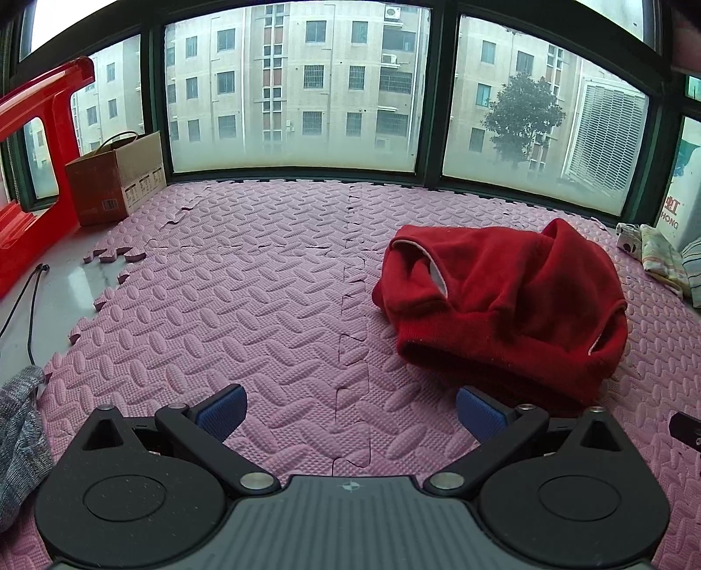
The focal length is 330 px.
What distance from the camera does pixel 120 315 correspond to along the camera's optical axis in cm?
27.3

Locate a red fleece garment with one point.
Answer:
(504,303)

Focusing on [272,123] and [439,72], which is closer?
[439,72]

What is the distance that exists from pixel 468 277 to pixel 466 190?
0.47 metres

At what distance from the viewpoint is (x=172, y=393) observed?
21.0cm

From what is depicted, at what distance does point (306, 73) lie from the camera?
0.52 meters

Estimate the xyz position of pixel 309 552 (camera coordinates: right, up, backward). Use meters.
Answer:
(-0.007, -0.039, -0.042)

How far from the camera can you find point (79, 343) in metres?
0.24

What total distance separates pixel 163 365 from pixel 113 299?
14.3cm

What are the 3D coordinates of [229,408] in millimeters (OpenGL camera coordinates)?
(-49, -39, -119)

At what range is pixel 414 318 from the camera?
221mm

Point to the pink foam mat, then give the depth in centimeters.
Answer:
[246,298], 30.4 centimeters

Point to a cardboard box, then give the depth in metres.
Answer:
(116, 180), 0.437 metres

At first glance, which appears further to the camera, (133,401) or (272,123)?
(272,123)

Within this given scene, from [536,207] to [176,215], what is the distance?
714 millimetres

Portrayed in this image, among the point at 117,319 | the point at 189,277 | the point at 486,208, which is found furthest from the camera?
the point at 486,208

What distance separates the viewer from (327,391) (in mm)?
223

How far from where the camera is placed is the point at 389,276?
26.4 centimetres

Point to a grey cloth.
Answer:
[20,443]

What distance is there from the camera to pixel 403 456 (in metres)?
0.18

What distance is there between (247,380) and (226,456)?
16.6cm
